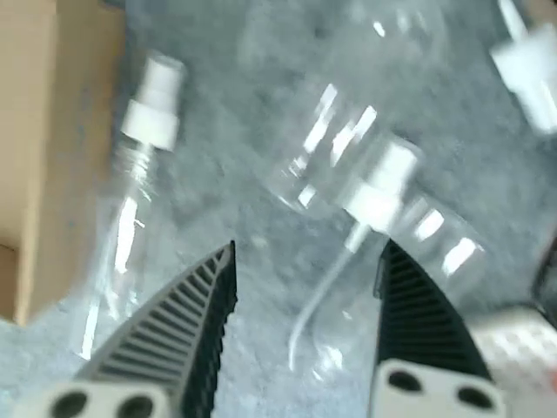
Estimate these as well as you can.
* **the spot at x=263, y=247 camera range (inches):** 9
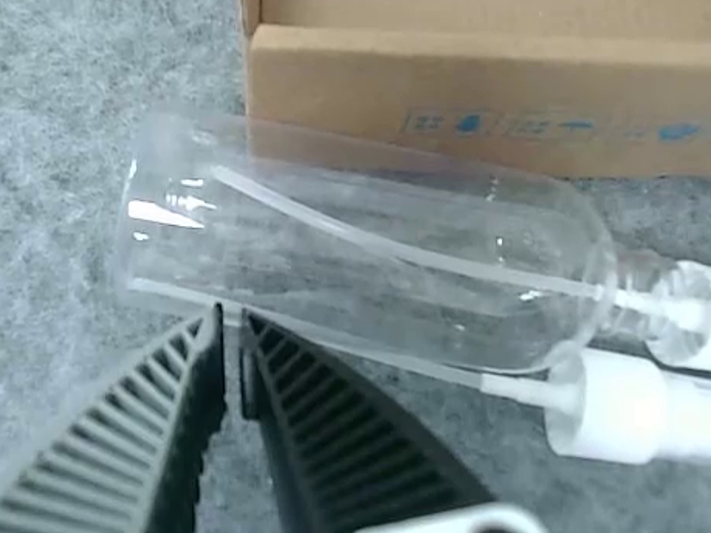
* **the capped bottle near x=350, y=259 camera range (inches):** 6
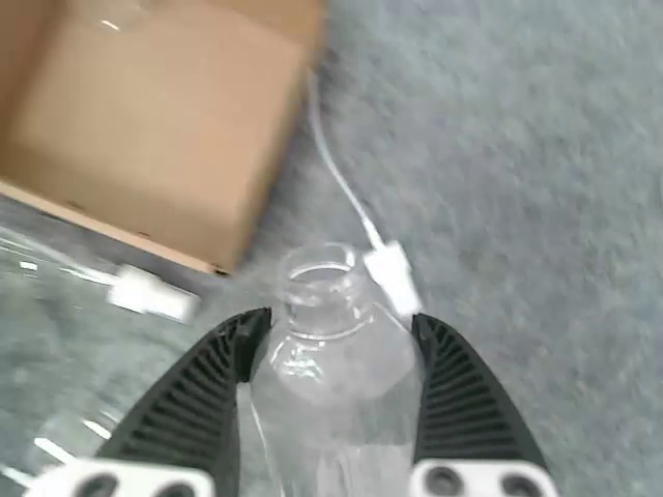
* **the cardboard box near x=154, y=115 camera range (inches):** 11
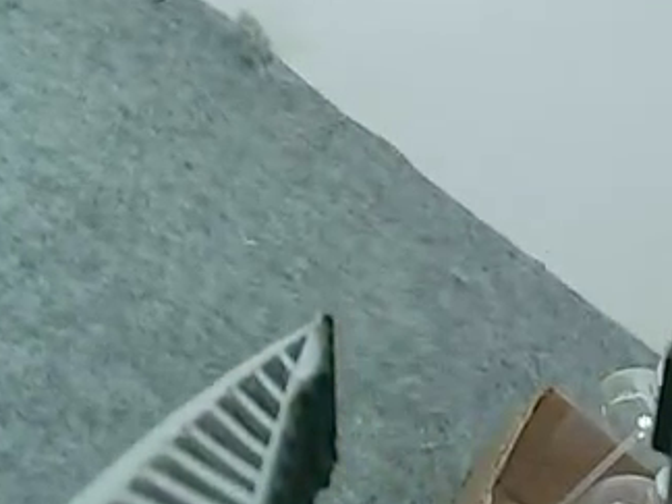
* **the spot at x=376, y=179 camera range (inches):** 21
